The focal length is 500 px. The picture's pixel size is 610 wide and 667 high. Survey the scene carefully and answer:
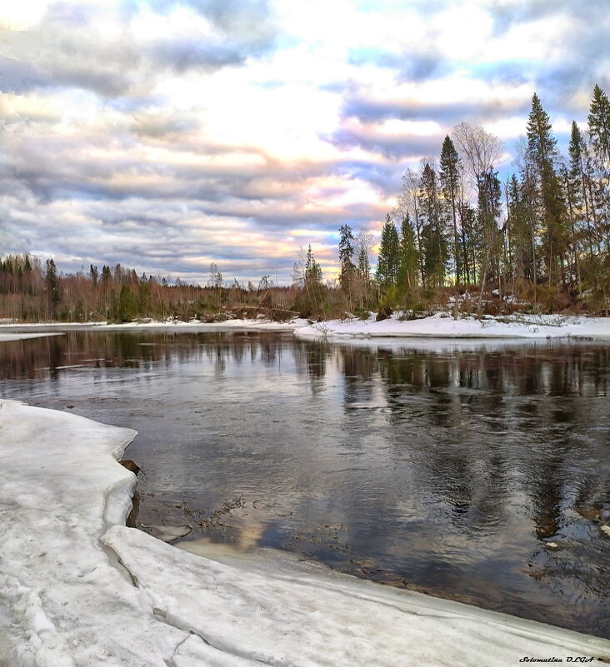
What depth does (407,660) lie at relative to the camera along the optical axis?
3455mm

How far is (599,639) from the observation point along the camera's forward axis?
404 centimetres

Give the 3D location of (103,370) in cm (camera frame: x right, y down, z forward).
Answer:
(-1019, 186, 2516)

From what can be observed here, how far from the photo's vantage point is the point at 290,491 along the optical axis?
7766 mm

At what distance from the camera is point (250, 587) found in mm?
4625

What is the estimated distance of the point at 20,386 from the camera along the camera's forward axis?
19828mm

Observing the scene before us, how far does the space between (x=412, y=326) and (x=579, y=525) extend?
44059 millimetres

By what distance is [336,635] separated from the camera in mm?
3756

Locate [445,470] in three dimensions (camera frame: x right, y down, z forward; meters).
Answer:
(2.41, 2.36, 8.52)

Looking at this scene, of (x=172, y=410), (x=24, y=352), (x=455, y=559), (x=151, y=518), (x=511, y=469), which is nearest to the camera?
(x=455, y=559)

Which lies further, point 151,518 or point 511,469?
point 511,469

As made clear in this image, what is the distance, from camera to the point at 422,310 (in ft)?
180

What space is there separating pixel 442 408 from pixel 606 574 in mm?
8589

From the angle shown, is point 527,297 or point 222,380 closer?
point 222,380

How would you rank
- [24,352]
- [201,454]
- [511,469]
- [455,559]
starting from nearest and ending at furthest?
1. [455,559]
2. [511,469]
3. [201,454]
4. [24,352]

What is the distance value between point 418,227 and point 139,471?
62149 mm

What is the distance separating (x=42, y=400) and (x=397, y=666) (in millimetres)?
15778

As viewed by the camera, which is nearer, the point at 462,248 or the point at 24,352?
the point at 24,352

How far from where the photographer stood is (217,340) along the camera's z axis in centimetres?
4947

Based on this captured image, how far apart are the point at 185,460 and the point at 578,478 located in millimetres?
6829

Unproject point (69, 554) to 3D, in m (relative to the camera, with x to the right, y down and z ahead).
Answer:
(-2.38, 2.23, 5.02)

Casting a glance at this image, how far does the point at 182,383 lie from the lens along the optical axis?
19.7m

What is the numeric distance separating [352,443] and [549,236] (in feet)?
167
